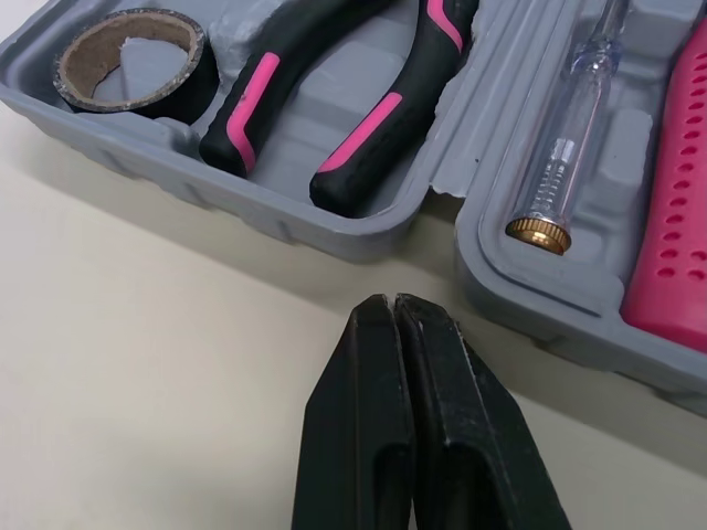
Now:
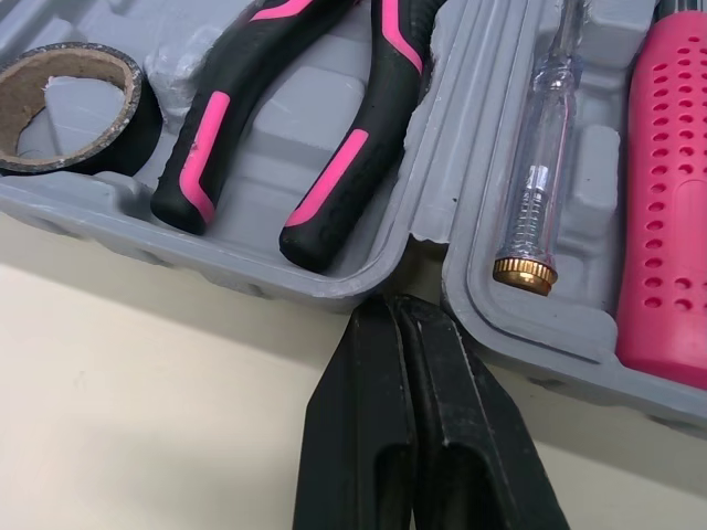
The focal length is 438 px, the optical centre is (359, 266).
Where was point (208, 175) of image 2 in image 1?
[252, 124]
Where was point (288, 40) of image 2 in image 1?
[339, 15]
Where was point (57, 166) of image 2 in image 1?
[124, 108]
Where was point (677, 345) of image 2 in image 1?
[685, 311]
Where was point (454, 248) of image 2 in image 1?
[470, 202]
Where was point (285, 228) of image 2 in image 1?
[316, 174]
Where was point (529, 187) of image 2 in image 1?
[553, 157]
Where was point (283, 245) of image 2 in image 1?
[312, 190]
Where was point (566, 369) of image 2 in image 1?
[566, 319]
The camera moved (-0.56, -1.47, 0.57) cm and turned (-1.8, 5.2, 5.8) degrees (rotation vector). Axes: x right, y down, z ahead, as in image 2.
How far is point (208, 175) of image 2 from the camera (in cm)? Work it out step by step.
Match in image 1: (252, 124)
Lens distortion: small
With the camera's turn undone = (252, 124) rotated by (1.8, -5.2, -5.8) degrees = (192, 118)
Parallax in y = 118 − 175 = -57 px
Pixels from centre = 118 − 266 = -148 px
Depth = (focal length × move down − pixels from centre × move ahead) ÷ parallax = (438 × (-1.47) − (-148) × 0.57) ÷ (-57) = (-643.86 − (-84.36)) ÷ (-57) = -559.5 ÷ (-57) = 9.8 cm
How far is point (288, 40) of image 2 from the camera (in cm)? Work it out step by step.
Match in image 1: (339, 15)
Lens distortion: small
With the camera's turn undone = (339, 15) rotated by (1.8, -5.2, -5.8) degrees = (271, -1)
Parallax in y = -1 − 40 = -41 px
Pixels from centre = -1 − 266 = -267 px
Depth = (focal length × move down − pixels from centre × move ahead) ÷ parallax = (438 × (-1.47) − (-267) × 0.57) ÷ (-41) = (-643.86 − (-152.19)) ÷ (-41) = -491.67 ÷ (-41) = 12.0 cm
